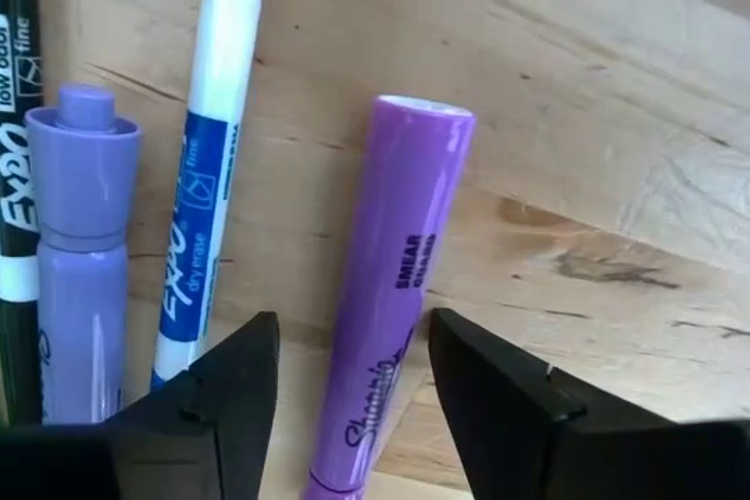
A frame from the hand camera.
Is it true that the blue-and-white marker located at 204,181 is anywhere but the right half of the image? Yes
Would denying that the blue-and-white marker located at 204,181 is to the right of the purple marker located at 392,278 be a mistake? No
